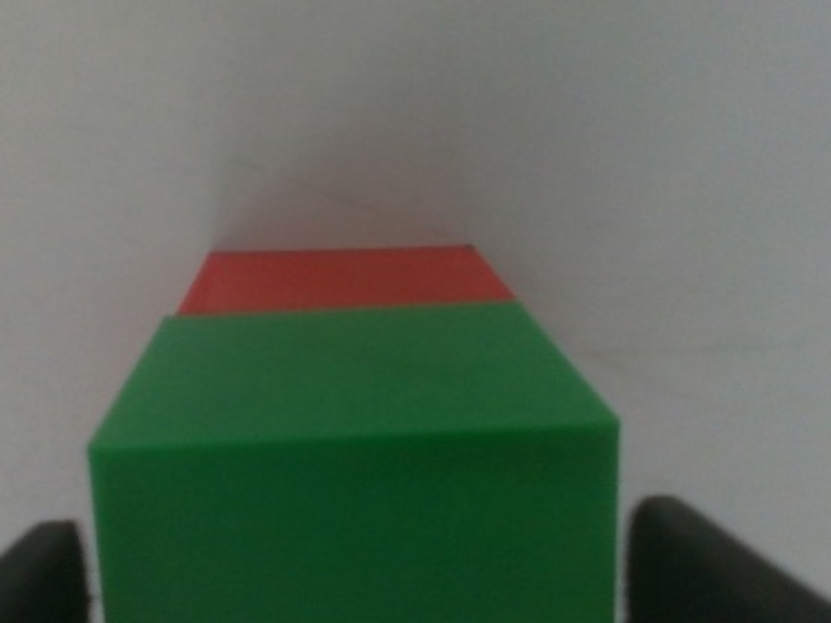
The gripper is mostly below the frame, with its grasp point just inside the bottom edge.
The straight-line distance between the gripper tips and the green cube seen at [359, 512] is one inch.
The end effector reaches the red cube seen at [341, 281] with its fingertips after moving zero inches to the left, one inch up and two inches forward.
